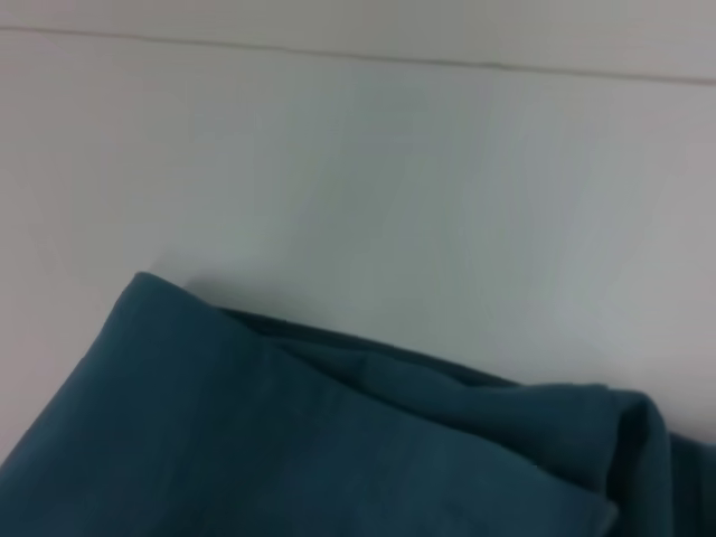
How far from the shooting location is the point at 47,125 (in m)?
0.43

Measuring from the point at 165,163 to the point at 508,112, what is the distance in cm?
19.0

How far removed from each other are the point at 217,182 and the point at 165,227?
3.6cm

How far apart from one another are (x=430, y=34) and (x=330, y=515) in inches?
9.85

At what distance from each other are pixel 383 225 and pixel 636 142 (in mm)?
114

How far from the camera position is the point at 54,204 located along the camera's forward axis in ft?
1.30

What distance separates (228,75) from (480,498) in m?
0.28

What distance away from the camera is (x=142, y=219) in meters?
0.36

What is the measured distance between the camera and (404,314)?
0.937 ft

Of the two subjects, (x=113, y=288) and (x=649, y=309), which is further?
(x=113, y=288)

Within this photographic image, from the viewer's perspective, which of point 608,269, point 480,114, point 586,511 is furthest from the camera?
point 480,114

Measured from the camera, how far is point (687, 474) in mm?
223

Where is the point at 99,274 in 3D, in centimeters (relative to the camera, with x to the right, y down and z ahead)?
(-13.8, 0.2, 35.6)

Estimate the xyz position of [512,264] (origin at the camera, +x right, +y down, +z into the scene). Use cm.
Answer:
(6.2, -0.2, 28.2)

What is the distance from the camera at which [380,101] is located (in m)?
0.35

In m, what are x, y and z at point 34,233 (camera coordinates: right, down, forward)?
(-0.187, -0.021, 0.389)

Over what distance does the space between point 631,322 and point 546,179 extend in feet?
0.25

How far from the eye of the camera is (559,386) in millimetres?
245

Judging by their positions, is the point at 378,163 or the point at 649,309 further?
the point at 378,163

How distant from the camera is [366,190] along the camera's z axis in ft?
1.07

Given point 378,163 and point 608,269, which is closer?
point 608,269

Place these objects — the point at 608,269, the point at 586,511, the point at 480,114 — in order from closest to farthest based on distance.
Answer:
the point at 586,511 < the point at 608,269 < the point at 480,114

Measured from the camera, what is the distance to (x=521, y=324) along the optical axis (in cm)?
26.7
